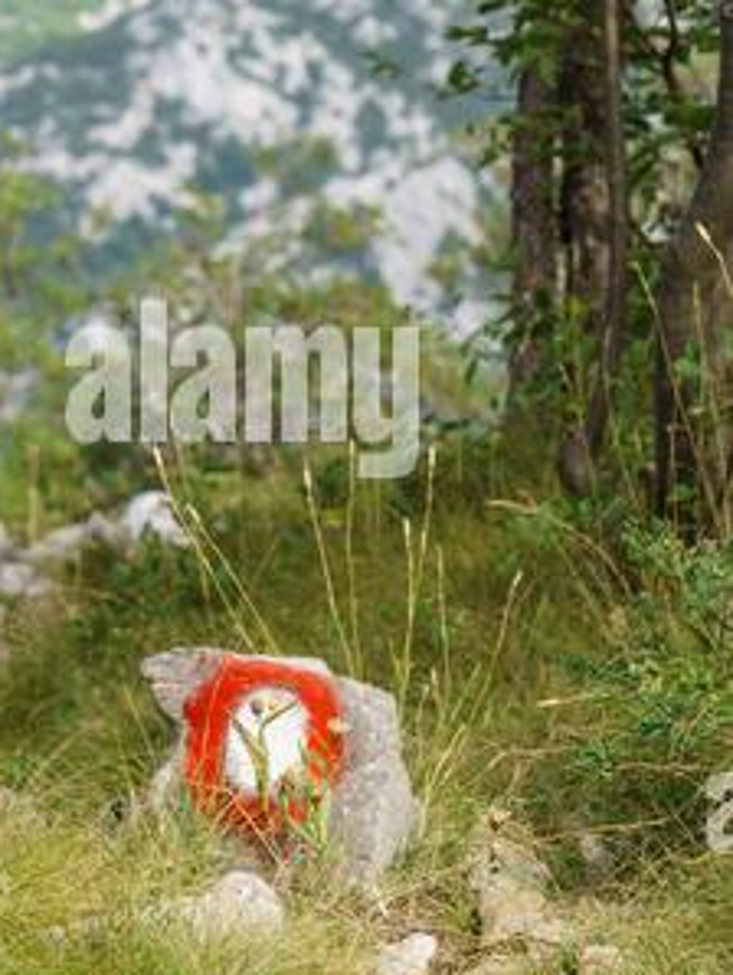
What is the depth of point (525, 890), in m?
4.910
